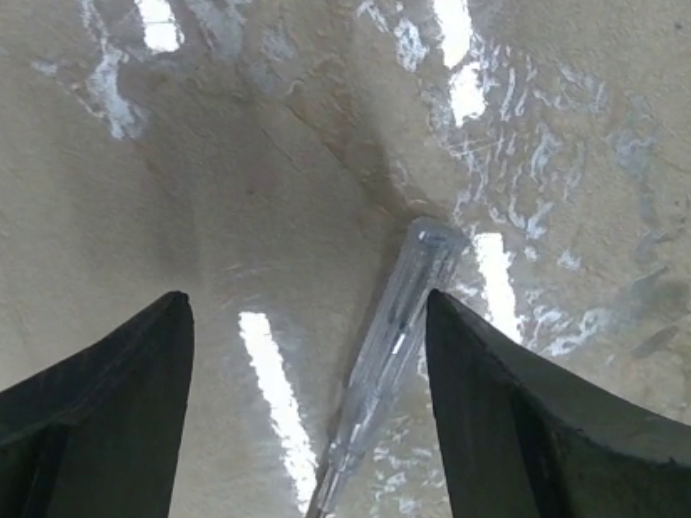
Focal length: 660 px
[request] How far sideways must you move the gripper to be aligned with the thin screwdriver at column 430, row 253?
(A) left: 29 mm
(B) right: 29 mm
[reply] B
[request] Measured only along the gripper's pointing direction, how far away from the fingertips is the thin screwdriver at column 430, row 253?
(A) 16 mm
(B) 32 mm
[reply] A
